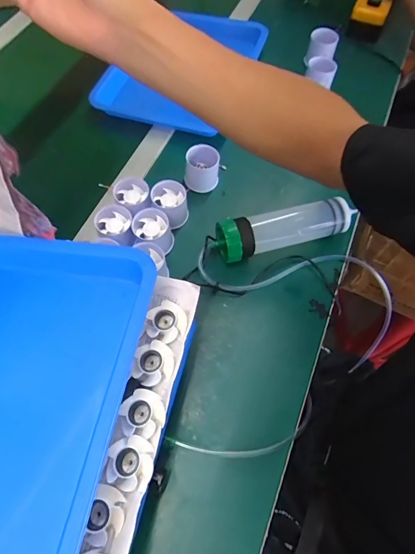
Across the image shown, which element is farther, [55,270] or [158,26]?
[55,270]

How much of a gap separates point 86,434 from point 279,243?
370mm

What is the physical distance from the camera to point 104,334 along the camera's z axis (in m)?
0.431

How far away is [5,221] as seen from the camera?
1.268 ft

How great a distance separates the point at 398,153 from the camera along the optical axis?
1.026ft

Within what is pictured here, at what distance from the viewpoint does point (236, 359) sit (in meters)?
0.480

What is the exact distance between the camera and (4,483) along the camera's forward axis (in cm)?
35.8

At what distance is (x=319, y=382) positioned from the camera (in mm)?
597

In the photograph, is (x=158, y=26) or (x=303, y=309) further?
(x=303, y=309)

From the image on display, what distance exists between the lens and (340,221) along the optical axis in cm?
53.6

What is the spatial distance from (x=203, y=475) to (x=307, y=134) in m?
0.388

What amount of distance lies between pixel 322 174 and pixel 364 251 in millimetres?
383

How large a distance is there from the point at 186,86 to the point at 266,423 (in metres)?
0.383

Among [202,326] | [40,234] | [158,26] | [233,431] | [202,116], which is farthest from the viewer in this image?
[202,326]

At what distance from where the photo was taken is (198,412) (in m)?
0.440

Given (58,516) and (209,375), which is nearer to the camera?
(58,516)

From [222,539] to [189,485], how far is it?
6.5 centimetres

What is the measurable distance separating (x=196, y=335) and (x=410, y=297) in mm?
490

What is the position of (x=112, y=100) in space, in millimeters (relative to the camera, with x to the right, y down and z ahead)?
(-162, -300, 613)

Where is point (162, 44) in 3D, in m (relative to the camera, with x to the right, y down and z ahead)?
(-0.035, -0.182, 0.284)

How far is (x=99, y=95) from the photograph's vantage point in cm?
61.6

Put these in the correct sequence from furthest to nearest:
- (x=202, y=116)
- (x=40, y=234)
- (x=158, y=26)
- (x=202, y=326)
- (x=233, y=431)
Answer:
(x=202, y=326) > (x=233, y=431) > (x=40, y=234) > (x=202, y=116) > (x=158, y=26)

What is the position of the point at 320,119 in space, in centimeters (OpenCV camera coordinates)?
(10.7, -15.0, 34.3)
